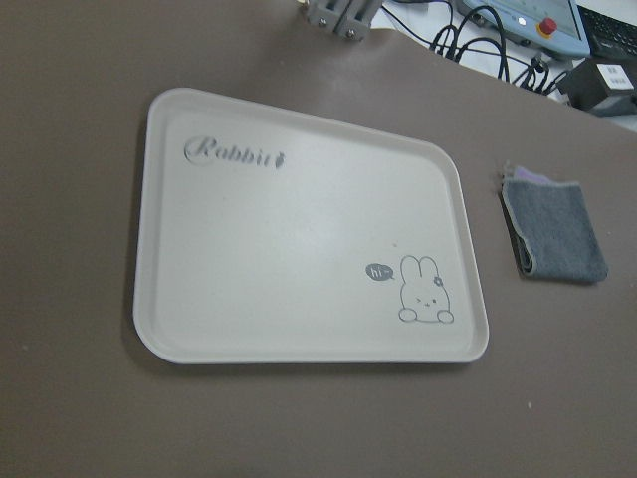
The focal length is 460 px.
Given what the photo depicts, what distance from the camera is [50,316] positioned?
0.981 feet

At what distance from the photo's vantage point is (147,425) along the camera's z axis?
0.30m

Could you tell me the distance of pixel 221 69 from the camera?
0.43m

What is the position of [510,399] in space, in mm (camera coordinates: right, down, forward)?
(174, 144, 423)

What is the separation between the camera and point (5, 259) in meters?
0.30

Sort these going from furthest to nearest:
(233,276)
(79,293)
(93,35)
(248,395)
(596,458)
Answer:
(596,458) → (93,35) → (233,276) → (248,395) → (79,293)

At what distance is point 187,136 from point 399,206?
0.21 metres

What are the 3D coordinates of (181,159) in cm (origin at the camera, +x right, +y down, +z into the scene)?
(-11.1, -6.6, 37.6)

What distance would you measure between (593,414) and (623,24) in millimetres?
908

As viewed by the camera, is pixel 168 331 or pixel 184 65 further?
pixel 184 65

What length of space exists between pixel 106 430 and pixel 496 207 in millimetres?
425

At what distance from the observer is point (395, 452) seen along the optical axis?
1.181 ft

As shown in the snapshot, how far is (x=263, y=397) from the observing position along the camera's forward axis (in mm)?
335

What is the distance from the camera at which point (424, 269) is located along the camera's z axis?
437 mm

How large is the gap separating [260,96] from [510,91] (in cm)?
35.3

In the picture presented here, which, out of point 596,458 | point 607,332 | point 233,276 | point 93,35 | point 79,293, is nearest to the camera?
point 79,293

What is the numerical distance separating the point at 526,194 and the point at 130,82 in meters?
0.42

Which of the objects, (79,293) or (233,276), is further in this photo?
(233,276)

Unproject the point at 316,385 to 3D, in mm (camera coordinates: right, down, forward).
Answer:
(-2, 110, 354)

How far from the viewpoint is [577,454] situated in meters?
0.43

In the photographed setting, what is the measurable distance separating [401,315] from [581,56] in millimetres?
743

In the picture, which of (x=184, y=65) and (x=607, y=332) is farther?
(x=607, y=332)

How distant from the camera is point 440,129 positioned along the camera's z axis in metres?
0.52
